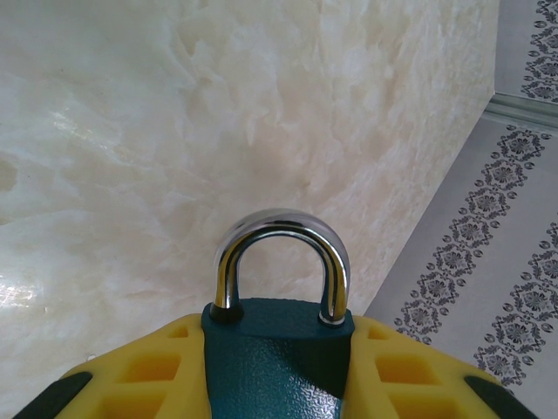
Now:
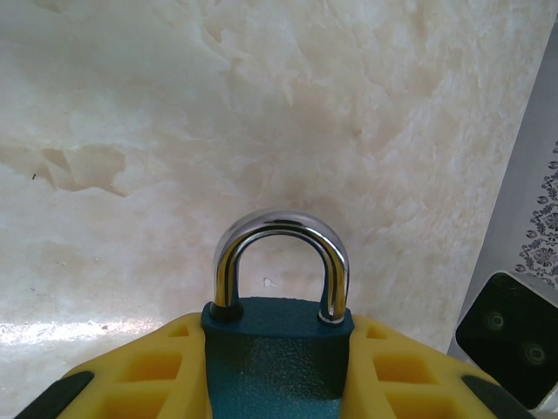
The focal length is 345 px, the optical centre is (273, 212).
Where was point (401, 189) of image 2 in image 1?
hidden
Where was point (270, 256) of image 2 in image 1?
[180, 303]
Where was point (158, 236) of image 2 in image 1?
[41, 277]
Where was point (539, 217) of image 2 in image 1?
[424, 281]
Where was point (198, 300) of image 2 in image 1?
[77, 352]
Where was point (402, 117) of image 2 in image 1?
[349, 176]
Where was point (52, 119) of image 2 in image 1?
out of view
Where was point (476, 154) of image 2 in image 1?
[395, 218]
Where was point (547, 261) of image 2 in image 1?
[420, 321]
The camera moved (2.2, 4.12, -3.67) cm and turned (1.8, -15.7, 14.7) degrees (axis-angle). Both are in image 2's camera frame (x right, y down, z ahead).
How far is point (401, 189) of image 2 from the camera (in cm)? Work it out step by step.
In image 1: hidden, so can't triangulate
Estimated depth ≈ 37.6 cm
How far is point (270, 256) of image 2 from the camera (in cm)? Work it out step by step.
In image 1: (180, 303)
Lens distortion: small
With the camera's turn undone = (180, 303) rotated by (-1.8, 15.7, -14.7) degrees = (302, 321)
Disparity in y = 321 − 256 = 65 px
Pixels from centre = 321 − 212 = 109 px
Depth = (focal length × move down − pixels from centre × move ahead) / disparity = (345 × 4.12 − 109 × (-3.67)) / 65 = (1421.4 − (-400.03)) / 65 = 1821.43 / 65 = 28.0 cm
